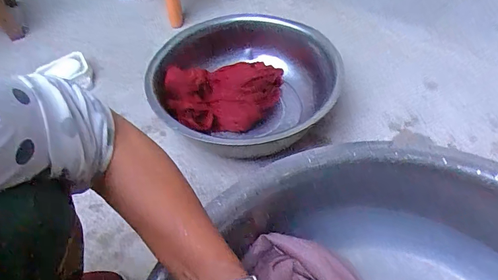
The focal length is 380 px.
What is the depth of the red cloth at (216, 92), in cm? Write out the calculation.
Endpoints: (163, 95), (280, 95)
Physical size: about 23.9 cm
Size in pixels = 280 - 163 = 117 px
Distance = focal length * physical size / size in pixels = 380 * 23.9 / 117 = 77.6 cm
